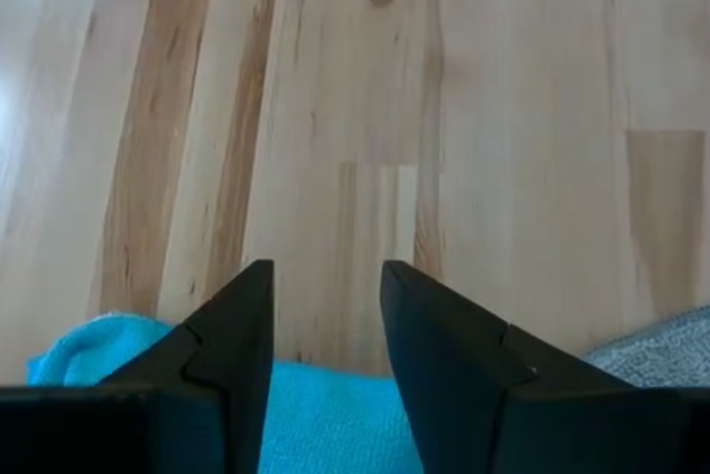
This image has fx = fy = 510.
Input: How far is the crumpled light blue microfiber towel @ (318,412) beyond where the jaws currently end, along the gripper axis? Tell me briefly.
Output: 69 mm.
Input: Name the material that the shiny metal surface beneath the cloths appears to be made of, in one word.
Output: Wood
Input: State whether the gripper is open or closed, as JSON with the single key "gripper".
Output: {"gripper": "open"}
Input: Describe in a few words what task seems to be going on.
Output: Picking up or handling towels
Input: Estimate the vertical offset, in the gripper's own frame, from the end-effector axis to the crumpled light blue microfiber towel @ (318,412). Answer in a sentence.
Output: Go 99 mm down.
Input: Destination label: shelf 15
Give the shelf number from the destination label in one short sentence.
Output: The destination is shelf 15.
